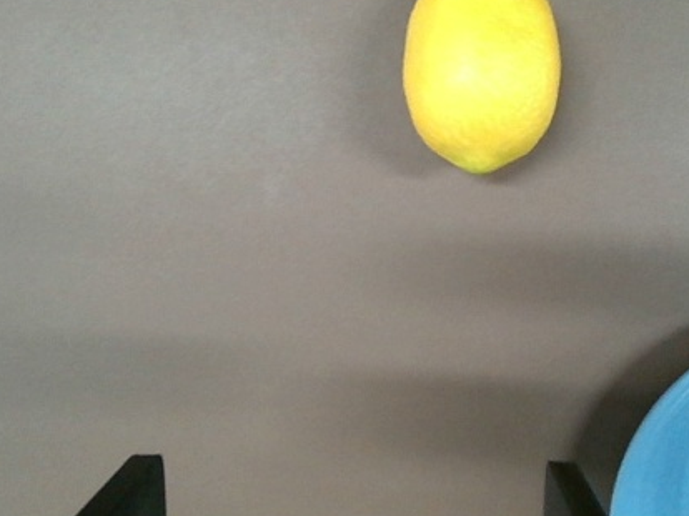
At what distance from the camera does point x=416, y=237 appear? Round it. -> 12 in.
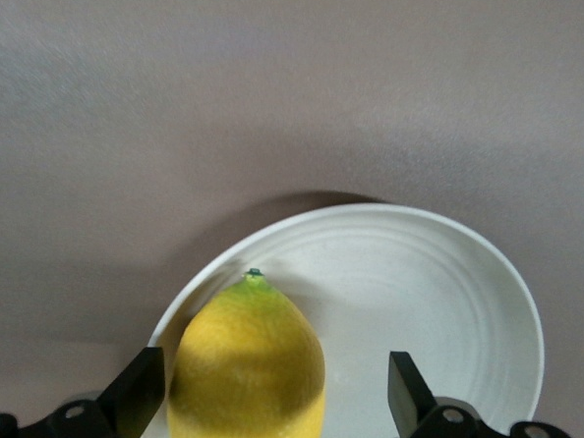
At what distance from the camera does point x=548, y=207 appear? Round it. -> 8 in.
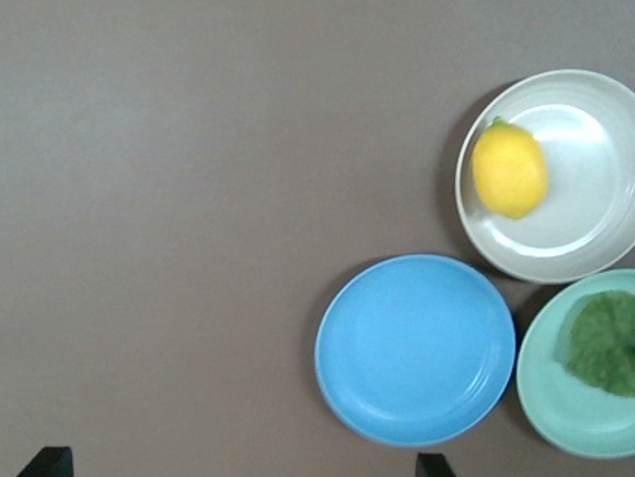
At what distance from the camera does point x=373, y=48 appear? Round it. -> 22 in.
